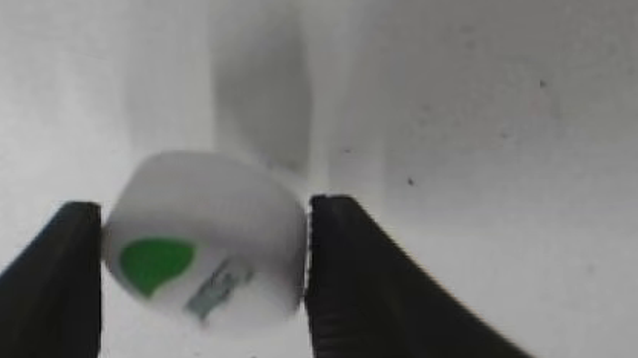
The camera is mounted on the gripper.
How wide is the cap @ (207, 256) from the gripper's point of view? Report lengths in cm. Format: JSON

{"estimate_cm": 2.9}

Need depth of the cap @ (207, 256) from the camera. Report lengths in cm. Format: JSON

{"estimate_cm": 10.6}

